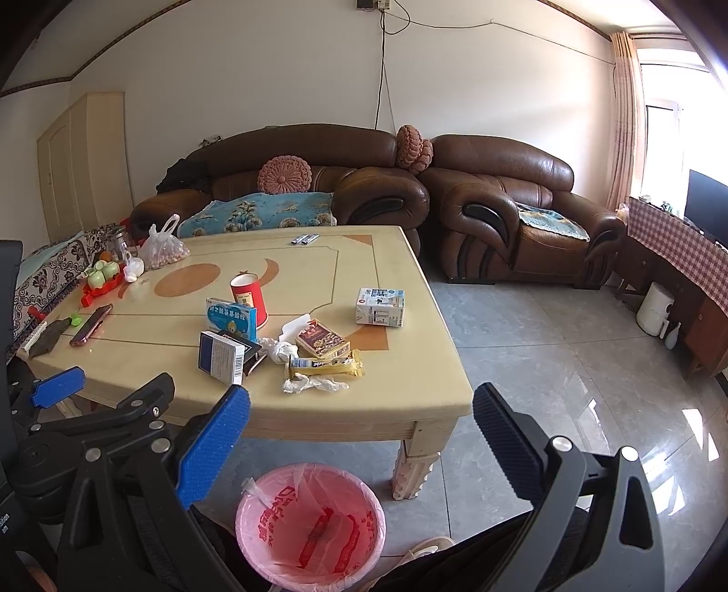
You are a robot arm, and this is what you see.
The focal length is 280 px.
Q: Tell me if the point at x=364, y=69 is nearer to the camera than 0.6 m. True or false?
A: false
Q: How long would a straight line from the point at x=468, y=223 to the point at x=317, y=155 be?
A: 1.12 m
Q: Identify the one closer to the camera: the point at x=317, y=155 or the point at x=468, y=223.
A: the point at x=468, y=223
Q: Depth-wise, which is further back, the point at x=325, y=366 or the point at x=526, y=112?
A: the point at x=526, y=112
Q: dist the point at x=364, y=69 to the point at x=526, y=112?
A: 1.41 m
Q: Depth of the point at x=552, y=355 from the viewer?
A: 1.05 m
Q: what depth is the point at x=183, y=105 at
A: 1.61 m
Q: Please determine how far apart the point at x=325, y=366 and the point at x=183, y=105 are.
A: 2.71 m
